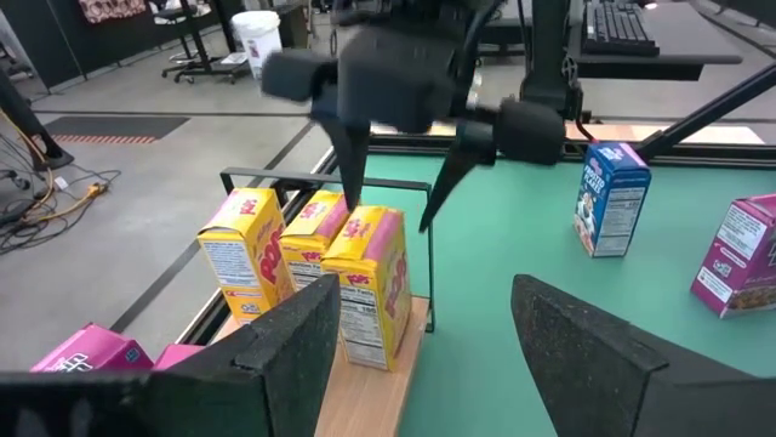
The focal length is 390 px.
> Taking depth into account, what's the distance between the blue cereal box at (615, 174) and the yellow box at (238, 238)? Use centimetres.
37.9 cm
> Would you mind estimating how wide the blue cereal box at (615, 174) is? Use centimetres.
7.2 cm
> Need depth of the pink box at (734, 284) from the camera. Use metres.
0.373 m
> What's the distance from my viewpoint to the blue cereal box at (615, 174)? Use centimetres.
41.4 cm
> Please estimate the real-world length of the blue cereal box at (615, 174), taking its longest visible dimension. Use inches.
5.3 in
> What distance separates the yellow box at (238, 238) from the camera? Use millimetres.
306 mm
